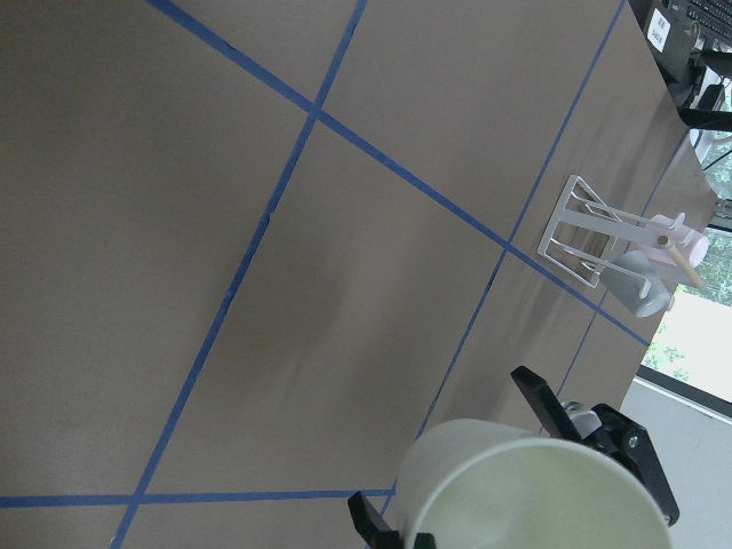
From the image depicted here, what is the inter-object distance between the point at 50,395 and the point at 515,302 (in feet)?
2.10

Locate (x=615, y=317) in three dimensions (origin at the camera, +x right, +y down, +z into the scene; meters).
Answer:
(0.531, 0.085, 1.133)

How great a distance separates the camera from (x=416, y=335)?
27.46 inches

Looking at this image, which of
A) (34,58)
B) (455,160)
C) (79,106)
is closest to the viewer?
(34,58)

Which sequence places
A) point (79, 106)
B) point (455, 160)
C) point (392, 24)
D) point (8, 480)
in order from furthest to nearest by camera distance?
point (455, 160), point (392, 24), point (8, 480), point (79, 106)

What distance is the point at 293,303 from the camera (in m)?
0.54

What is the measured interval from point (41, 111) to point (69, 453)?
27.1 cm

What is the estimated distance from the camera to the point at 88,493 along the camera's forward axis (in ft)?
1.51

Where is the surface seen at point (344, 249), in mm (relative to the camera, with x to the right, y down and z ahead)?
(-23, -30, 567)

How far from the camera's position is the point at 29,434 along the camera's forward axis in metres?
0.41

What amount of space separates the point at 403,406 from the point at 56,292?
46.5 centimetres

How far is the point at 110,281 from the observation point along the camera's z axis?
416mm

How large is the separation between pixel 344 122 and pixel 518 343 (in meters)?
0.53

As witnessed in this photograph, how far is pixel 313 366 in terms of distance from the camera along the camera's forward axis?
591 millimetres

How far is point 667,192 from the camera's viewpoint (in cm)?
110.1

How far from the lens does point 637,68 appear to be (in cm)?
85.2

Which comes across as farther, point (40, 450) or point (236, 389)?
point (236, 389)

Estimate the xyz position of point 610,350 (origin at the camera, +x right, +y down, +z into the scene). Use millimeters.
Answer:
(537, 161, 1173)

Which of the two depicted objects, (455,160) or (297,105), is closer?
(297,105)

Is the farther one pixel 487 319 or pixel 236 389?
pixel 487 319

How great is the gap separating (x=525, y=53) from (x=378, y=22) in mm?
246

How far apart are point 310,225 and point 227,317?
0.12 metres

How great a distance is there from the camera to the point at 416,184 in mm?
608
